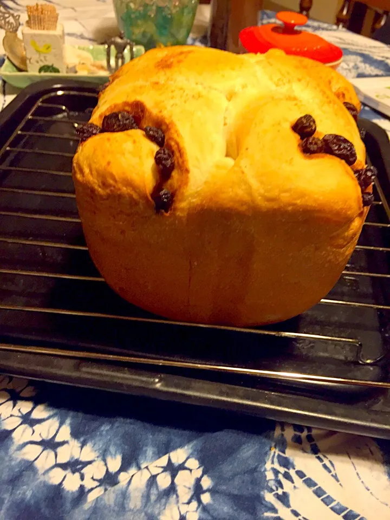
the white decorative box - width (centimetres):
4
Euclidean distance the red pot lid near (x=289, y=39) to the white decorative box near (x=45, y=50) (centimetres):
23
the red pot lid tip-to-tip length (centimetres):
9
